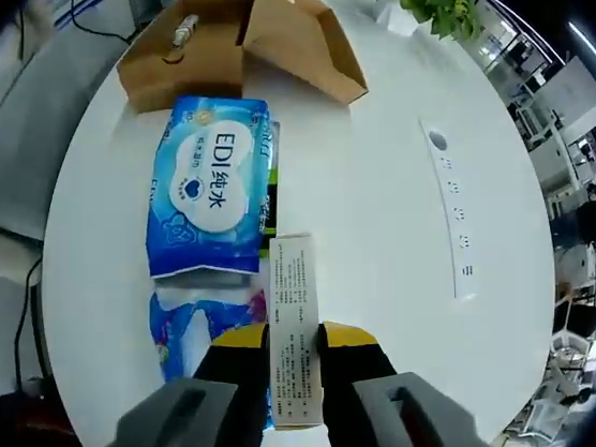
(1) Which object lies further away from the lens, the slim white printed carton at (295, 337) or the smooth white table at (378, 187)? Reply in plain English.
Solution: Between the slim white printed carton at (295, 337) and the smooth white table at (378, 187), the object deeper in the scene is the smooth white table.
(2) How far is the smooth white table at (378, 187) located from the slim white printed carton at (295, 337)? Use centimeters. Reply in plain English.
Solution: The slim white printed carton at (295, 337) lies at a distance from the smooth white table at (378, 187) of about 20.3 centimeters.
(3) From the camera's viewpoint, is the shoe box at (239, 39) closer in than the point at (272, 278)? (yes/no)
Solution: no
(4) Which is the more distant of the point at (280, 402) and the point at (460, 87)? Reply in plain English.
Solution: Of the point at (280, 402) and the point at (460, 87), the one farther from the camera is the point at (460, 87).
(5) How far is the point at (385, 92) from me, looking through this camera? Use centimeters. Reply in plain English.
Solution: Seen from the camera, the point at (385, 92) lies at a depth of 31.4 centimeters.
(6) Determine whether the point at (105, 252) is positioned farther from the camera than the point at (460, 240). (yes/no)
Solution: no
